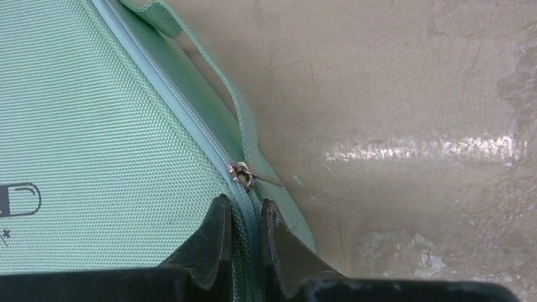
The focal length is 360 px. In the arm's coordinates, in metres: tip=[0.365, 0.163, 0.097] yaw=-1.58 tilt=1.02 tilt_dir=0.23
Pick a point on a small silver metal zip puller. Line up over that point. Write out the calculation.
Small silver metal zip puller: pixel (240, 173)
Spot straight below the gripper: (297, 205)
Offset right in the picture ≈ 0.001 m
Offset up in the picture ≈ 0.014 m
Picture right, in the arm's axes = (cos(yaw), sin(yaw)) = (cos(-1.58), sin(-1.58)) = (-0.009, -1.000)
Picture up, in the arm's axes = (-sin(yaw), cos(yaw)) = (1.000, -0.009)
Move = offset right × picture right + offset up × picture up = 0.001 × (-0.009, -1.000) + 0.014 × (1.000, -0.009) = (0.014, -0.001) m
Target = tip + move = (0.365, 0.163) + (0.014, -0.001) = (0.379, 0.162) m
Length of the move = √(0.014² + (-0.001)²) = 0.014 m
Lined up already (within 0.02 m)? 0.014 < 0.02, so yes
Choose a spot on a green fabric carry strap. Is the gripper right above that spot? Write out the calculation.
Green fabric carry strap: pixel (156, 13)
Spot straight below the gripper: (297, 205)
Offset right in the picture ≈ -0.055 m
Offset up in the picture ≈ 0.099 m
Picture right, in the arm's axes = (cos(yaw), sin(yaw)) = (cos(-1.58), sin(-1.58)) = (-0.009, -1.000)
Picture up, in the arm's axes = (-sin(yaw), cos(yaw)) = (1.000, -0.009)
Move = offset right × picture right + offset up × picture up = -0.055 × (-0.009, -1.000) + 0.099 × (1.000, -0.009) = (0.099, 0.054) m
Target = tip + move = (0.365, 0.163) + (0.099, 0.054) = (0.464, 0.217) m
Length of the move = √(0.099² + 0.054²) = 0.113 m
Lined up (within 0.02 m)? 0.113 ≥ 0.02, so no
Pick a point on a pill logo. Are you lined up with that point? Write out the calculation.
Pill logo: pixel (20, 199)
Spot straight below the gripper: (297, 205)
Offset right in the picture ≈ -0.113 m
Offset up in the picture ≈ 0.003 m
Picture right, in the arm's axes = (cos(yaw), sin(yaw)) = (cos(-1.58), sin(-1.58)) = (-0.009, -1.000)
Picture up, in the arm's axes = (-sin(yaw), cos(yaw)) = (1.000, -0.009)
Move = offset right × picture right + offset up × picture up = -0.113 × (-0.009, -1.000) + 0.003 × (1.000, -0.009) = (0.004, 0.113) m
Target = tip + move = (0.365, 0.163) + (0.004, 0.113) = (0.369, 0.276) m
Length of the move = √(0.004² + 0.113²) = 0.113 m
Lined up (within 0.02 m)? 0.113 ≥ 0.02, so no
